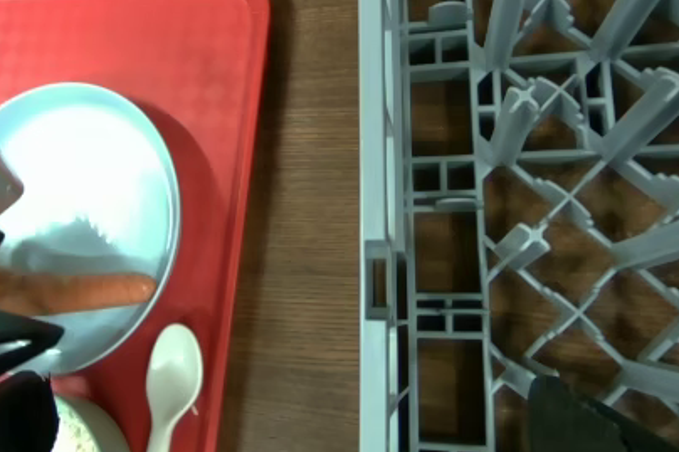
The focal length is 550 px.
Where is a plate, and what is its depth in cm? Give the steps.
Position in the image: (91, 224)
Endpoints: (64, 371), (86, 85)
Size in the image = √((86 − 64)² + (371 − 85)²) = 287 px
Physical size ≈ 18.0 cm
Depth = focal length × physical size / size in the image = 550 × 18.0 / 287 = 34.5 cm
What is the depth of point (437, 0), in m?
0.316
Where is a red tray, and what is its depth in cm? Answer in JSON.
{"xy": [147, 27], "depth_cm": 37.0}
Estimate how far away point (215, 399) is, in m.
0.295
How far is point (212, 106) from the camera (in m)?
0.345
